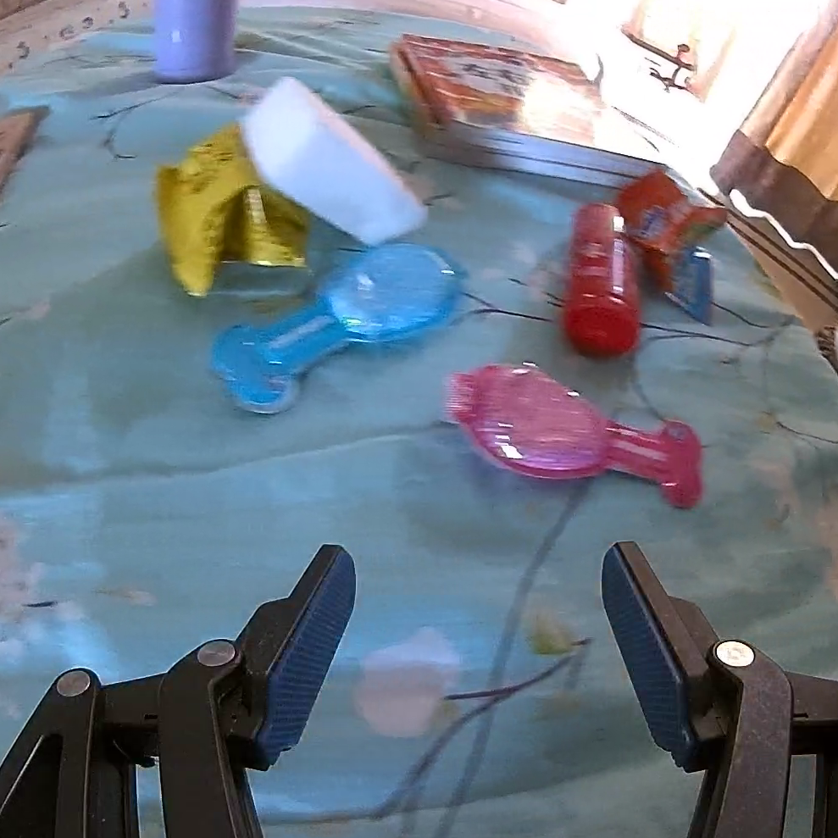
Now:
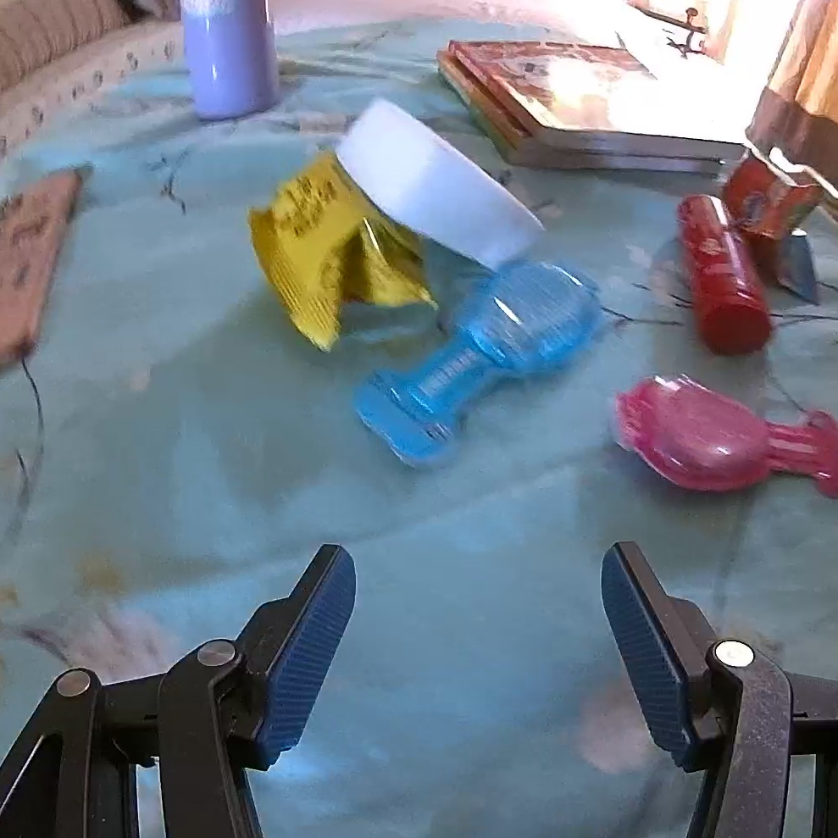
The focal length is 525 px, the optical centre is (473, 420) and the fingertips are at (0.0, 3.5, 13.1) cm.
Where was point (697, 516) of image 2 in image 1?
[517, 501]
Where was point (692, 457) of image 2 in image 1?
[521, 444]
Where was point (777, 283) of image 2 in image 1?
[665, 297]
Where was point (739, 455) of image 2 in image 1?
[574, 449]
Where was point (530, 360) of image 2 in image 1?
[379, 332]
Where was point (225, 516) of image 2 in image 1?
[85, 435]
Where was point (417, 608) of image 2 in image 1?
[226, 543]
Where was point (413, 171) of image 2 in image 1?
[303, 148]
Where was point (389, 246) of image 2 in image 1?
[273, 214]
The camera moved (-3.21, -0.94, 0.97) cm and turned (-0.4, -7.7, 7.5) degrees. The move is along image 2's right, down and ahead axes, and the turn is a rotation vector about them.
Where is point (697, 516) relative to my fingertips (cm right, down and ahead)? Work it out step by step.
Match in image 1: (517, 501)
Lens distortion: too large to triangulate
Depth by eye ≈ 15.8 cm
Right of the camera ≈ 7.3 cm
Down from the camera ≈ 3.1 cm
From the fingertips = (right, down, depth) - fingertips = (7.3, 3.1, 15.8) - (0.0, 3.5, 13.1) = (7.3, -0.4, 2.7) cm
Between the fingers? no
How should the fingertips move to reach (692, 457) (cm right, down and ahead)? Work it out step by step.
Match in image 1: (521, 444)
Lens distortion: too large to triangulate
Depth by eye ≈ 15.4 cm
Right of the camera ≈ 6.9 cm
Down from the camera ≈ 1.2 cm
From the fingertips = (right, down, depth) - fingertips = (6.9, 1.2, 15.4) - (0.0, 3.5, 13.1) = (6.9, -2.3, 2.3) cm
Between the fingers? no
